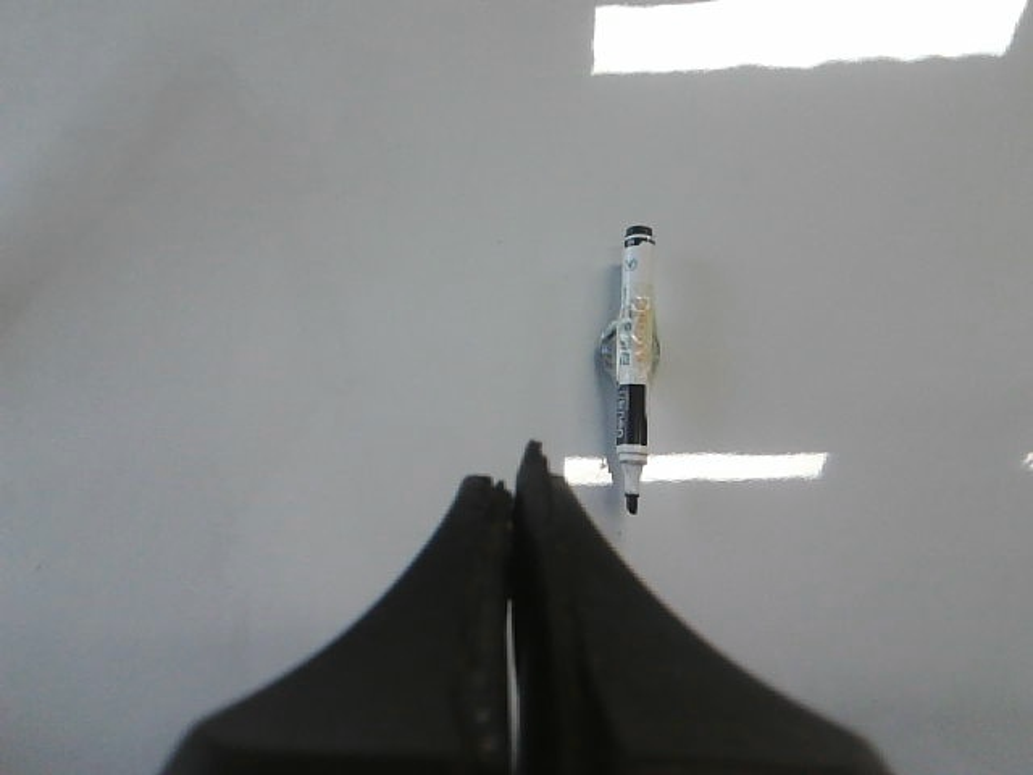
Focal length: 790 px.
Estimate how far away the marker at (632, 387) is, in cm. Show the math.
True size ~ 13.2 cm
Edge pixels: (627, 507), (640, 227)
Apparent size = sqrt((640 - 627)**2 + (507 - 227)**2) = 280 px
Depth = focal length * true size / apparent size = 790 * 13.2 / 280 = 37.2 cm
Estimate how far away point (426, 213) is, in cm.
40.4
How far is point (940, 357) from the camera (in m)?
0.39
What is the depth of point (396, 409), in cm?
37.9
